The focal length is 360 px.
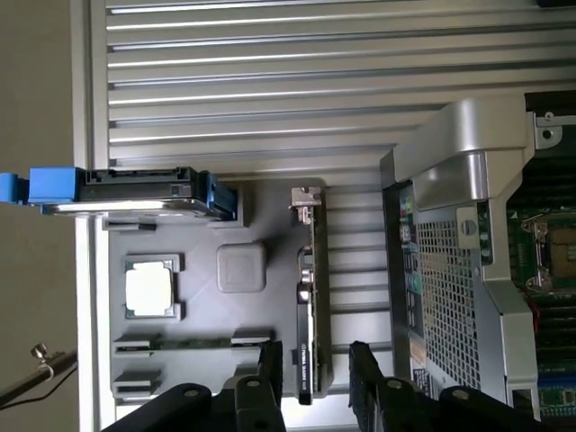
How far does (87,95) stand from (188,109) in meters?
0.11

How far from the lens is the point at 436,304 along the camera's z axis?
0.27 metres

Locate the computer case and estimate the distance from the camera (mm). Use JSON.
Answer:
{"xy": [450, 297], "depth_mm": 246}

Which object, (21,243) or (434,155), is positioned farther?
(21,243)

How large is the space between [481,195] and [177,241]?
0.887 ft

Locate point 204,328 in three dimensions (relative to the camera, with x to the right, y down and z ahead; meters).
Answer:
(-0.081, 0.106, 0.349)

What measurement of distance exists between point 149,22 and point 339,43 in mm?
203

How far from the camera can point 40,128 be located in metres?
1.29

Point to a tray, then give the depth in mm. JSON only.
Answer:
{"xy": [207, 310], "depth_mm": 349}

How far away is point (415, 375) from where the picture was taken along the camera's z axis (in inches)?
12.99

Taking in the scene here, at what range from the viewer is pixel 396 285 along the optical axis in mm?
339

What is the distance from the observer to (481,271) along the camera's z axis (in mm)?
202

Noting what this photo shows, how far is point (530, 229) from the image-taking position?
1.104ft

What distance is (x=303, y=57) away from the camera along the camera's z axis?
369mm

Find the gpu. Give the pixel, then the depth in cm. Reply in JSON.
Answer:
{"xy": [310, 288], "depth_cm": 27.6}

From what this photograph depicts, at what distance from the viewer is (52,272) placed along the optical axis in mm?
1273

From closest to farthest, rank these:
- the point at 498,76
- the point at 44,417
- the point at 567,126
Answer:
the point at 567,126
the point at 498,76
the point at 44,417

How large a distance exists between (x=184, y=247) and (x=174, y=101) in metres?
0.15

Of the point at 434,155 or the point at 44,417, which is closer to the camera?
the point at 434,155

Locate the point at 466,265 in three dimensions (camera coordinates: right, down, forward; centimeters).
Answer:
(11.1, 2.8, 21.8)
